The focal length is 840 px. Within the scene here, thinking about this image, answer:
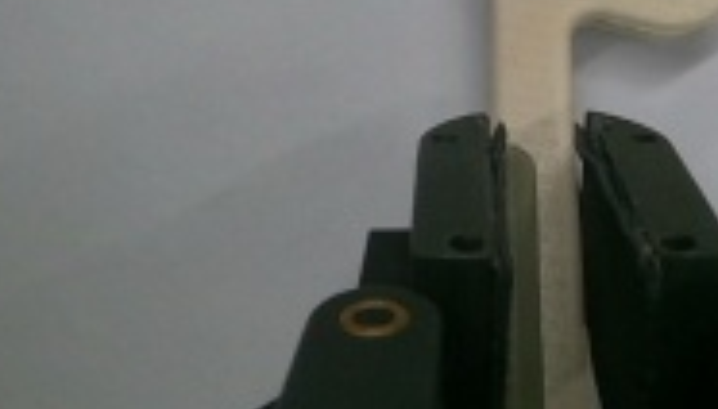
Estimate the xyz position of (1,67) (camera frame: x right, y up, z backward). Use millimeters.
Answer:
(-52, 20, -128)

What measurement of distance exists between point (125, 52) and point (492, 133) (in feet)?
0.195

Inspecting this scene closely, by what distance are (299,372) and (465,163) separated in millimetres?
33

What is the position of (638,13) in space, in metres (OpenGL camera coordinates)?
(0.038, 0.026, -0.109)

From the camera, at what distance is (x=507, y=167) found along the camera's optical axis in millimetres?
96

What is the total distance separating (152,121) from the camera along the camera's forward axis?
0.123 m

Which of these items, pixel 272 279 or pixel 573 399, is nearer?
pixel 573 399

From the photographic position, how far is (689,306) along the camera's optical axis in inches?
2.80

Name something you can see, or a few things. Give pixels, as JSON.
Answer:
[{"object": "hanger", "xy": [542, 40]}]

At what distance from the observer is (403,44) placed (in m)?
0.124

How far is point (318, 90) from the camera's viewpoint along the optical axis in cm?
12.3

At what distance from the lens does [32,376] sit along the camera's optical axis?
114 millimetres

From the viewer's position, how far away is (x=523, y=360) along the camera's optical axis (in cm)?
9.0

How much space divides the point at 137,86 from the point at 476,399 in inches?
2.84

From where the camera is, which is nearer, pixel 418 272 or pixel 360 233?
pixel 418 272

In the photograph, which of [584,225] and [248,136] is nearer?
[584,225]

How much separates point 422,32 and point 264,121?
2.7cm

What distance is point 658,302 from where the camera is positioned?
0.234ft
